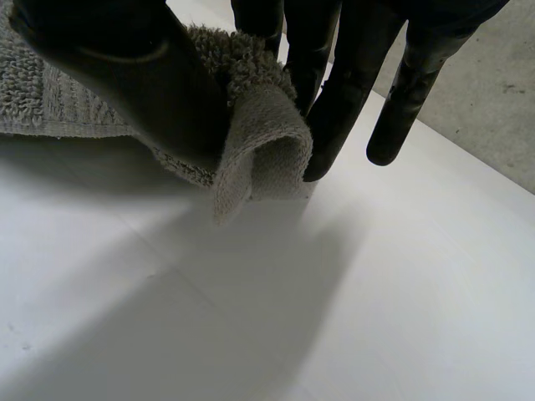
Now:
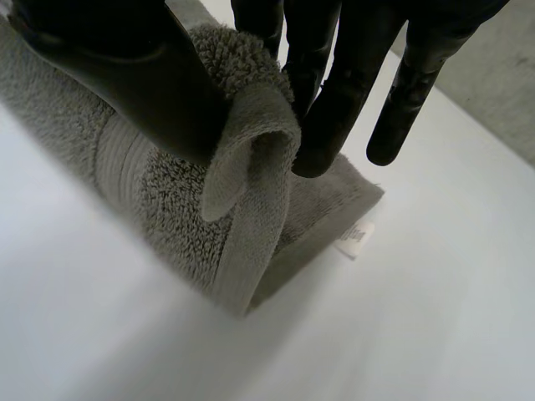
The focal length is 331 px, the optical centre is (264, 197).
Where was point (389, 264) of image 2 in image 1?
[483, 349]
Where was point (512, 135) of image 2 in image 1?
[510, 165]
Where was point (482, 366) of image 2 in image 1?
out of view
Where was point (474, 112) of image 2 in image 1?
[465, 144]
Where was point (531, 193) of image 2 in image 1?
out of view
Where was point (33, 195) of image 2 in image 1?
out of view
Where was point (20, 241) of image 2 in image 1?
out of view
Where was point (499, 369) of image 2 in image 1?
out of view
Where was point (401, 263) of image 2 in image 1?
[496, 344]
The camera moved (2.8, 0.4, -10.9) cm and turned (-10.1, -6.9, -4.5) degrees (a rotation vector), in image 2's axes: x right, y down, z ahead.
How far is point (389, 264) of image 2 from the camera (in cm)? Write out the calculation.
Same point in image 1: (483, 349)
Lens distortion: small
Without the rotation = (483, 349) rotated by (10.1, 6.9, 4.5) degrees = (516, 311)
Shift in x = 516 − 389 = 127 px
Pixels from centre = 516 − 264 = 252 px
Depth = (focal length × move right − pixels from centre × move ahead) / shift = (331 × 2.8 − 252 × (-10.9)) / 127 = (926.8 − (-2746.8)) / 127 = 3673.6 / 127 = 28.9 cm
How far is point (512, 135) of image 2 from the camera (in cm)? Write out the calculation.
Same point in image 1: (510, 165)
Lens distortion: small
Without the rotation = (510, 165) rotated by (10.1, 6.9, 4.5) degrees = (592, 122)
Shift in x = 592 − 512 = 80 px
Pixels from centre = 592 − 264 = 328 px
Depth = (focal length × move right − pixels from centre × move ahead) / shift = (331 × 2.8 − 328 × (-10.9)) / 80 = (926.8 − (-3575.2)) / 80 = 4502 / 80 = 56.3 cm
